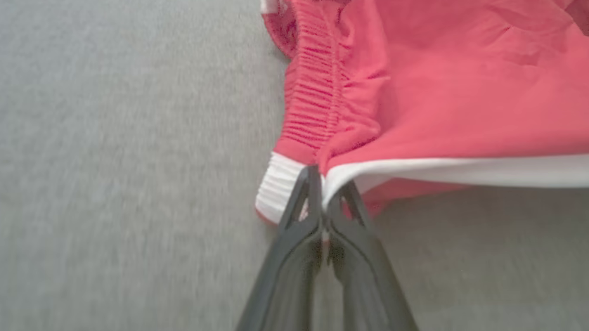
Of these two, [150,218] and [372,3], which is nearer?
[150,218]

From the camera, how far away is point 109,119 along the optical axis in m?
0.15

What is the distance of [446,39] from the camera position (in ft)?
0.57

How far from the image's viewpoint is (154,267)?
11.4cm

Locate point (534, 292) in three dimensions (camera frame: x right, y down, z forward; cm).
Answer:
(8.8, 4.7, 12.0)

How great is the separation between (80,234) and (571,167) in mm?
167

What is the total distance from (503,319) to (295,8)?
0.466 ft

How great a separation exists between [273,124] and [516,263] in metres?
0.12

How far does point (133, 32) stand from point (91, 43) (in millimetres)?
22

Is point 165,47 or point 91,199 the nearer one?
point 91,199

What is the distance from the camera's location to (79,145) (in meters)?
0.14

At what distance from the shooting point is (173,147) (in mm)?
143

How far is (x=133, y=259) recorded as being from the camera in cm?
11.5

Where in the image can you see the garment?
(470, 81)

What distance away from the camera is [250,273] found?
0.12 meters

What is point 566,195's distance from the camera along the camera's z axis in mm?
148

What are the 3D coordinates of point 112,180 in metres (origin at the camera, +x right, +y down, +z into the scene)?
(-0.067, 0.005, 0.131)

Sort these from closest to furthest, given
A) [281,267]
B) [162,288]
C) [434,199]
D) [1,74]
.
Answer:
[281,267]
[162,288]
[434,199]
[1,74]
